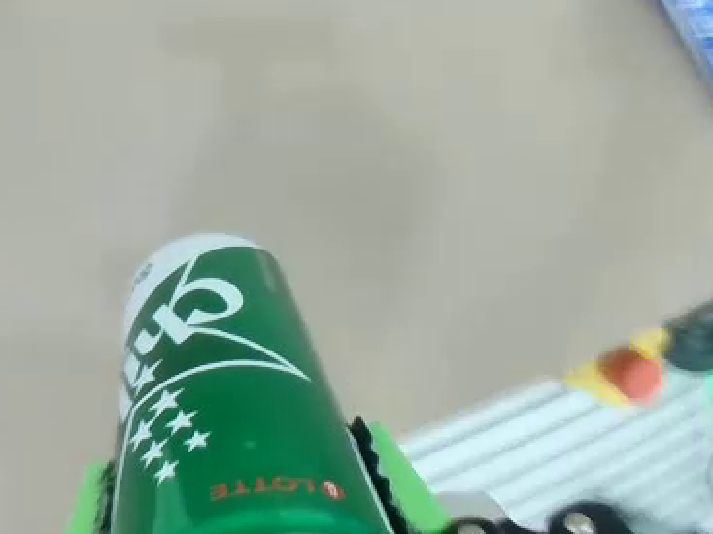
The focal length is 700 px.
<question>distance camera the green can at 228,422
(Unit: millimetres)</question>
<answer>roughly 117 millimetres</answer>
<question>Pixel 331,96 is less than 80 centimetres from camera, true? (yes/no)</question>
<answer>yes</answer>
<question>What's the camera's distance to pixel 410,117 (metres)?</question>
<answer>roughly 0.363 metres</answer>
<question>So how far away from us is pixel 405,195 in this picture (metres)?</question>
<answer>roughly 0.374 metres</answer>
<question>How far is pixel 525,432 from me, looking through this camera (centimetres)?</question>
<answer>roughly 60.3 centimetres</answer>
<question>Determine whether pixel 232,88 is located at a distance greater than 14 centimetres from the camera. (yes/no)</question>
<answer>yes</answer>
